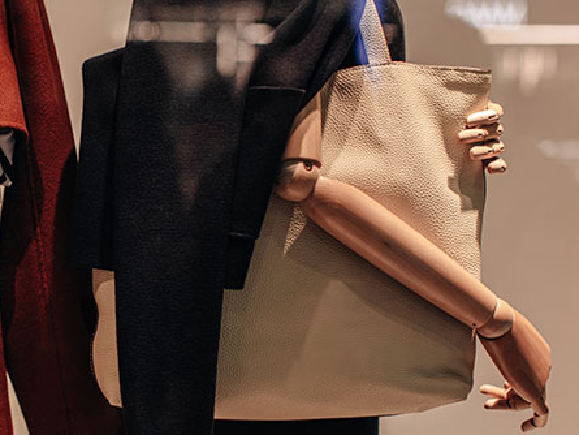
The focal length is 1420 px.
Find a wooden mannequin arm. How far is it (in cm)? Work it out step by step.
Location: (397, 249)
Endpoints: (285, 166), (506, 330)
Apparent size = sqrt((506 - 285)^2 + (330 - 166)^2) = 275 px
Real size ≈ 29.9 cm
Depth = focal length * real size / apparent size = 1420 * 29.9 / 275 = 154.4 cm
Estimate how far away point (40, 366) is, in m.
1.699
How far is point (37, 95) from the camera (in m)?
1.705
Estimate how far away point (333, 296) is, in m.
1.571
